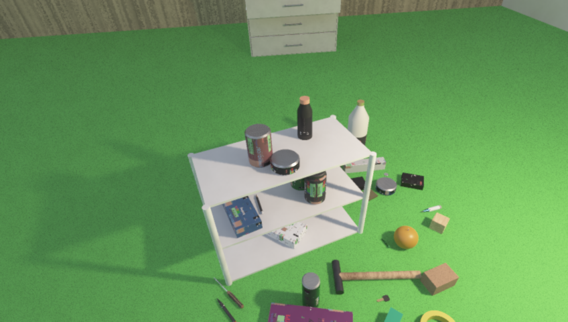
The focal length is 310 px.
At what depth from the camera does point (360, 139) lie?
137.7 centimetres

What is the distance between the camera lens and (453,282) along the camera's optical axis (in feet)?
3.140

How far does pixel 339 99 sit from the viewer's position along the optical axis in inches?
77.62

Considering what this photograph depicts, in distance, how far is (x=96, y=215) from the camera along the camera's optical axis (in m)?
1.293

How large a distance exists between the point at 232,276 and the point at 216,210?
0.231 m

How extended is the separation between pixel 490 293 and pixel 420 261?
0.211 meters

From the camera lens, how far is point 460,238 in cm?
111.7

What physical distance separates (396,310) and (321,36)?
7.264 feet

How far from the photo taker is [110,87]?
2.291 m

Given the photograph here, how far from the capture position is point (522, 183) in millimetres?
1315

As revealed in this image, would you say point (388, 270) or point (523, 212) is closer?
point (388, 270)

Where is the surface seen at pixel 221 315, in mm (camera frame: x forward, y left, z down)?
(944, 192, 474)

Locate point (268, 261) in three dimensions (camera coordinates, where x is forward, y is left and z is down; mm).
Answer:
(1072, 53, 352)

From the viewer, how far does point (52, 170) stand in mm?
1546

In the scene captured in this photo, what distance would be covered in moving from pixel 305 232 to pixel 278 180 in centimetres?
38.2

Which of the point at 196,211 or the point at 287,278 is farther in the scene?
the point at 196,211
